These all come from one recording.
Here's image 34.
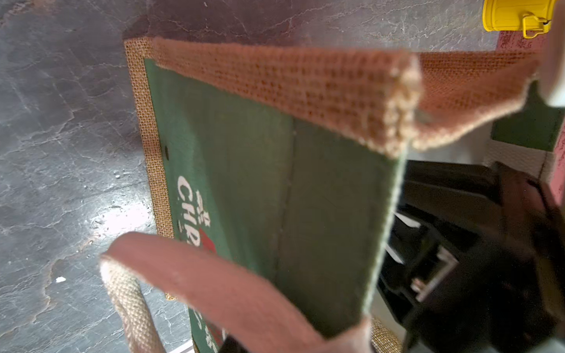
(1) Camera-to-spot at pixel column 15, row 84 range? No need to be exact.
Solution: Approx. 19 centimetres.
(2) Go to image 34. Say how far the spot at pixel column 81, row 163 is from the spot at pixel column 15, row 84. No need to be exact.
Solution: Approx. 6 centimetres.
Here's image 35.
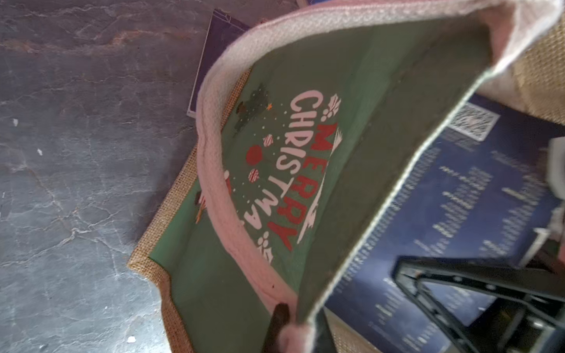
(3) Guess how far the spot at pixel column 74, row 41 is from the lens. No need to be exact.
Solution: Approx. 26 centimetres.
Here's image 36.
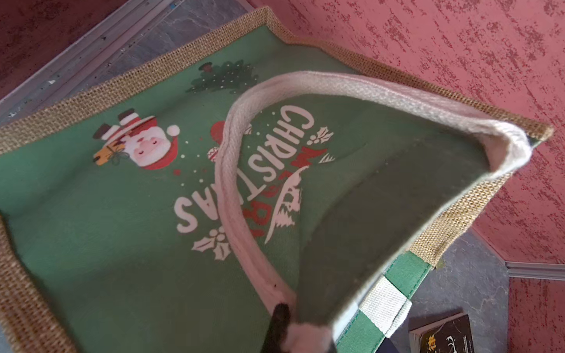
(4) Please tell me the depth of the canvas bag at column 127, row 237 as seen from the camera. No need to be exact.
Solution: Approx. 16 centimetres.
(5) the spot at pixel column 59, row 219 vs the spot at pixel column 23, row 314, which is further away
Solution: The spot at pixel column 59, row 219.
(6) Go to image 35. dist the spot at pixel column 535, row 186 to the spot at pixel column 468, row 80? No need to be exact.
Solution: Approx. 12 centimetres.
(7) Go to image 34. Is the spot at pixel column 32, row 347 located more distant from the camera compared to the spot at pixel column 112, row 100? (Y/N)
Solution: Y.
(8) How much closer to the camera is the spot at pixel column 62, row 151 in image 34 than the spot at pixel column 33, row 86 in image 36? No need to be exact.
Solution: 15 centimetres.
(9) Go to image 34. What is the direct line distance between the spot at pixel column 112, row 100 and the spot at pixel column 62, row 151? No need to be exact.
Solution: Approx. 5 centimetres.
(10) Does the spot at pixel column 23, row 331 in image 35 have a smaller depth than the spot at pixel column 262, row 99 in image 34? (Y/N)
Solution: N.
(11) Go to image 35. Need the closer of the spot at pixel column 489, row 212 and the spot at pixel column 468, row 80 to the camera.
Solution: The spot at pixel column 468, row 80.
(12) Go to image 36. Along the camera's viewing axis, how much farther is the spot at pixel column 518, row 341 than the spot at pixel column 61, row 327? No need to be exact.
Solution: Approx. 61 centimetres.
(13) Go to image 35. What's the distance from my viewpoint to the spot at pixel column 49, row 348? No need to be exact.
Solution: Approx. 24 centimetres.
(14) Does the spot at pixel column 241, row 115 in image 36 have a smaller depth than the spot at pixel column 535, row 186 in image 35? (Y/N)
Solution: N.
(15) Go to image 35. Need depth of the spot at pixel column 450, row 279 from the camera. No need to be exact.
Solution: Approx. 14 centimetres.
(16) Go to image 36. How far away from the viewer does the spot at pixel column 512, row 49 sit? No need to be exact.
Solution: Approx. 38 centimetres.
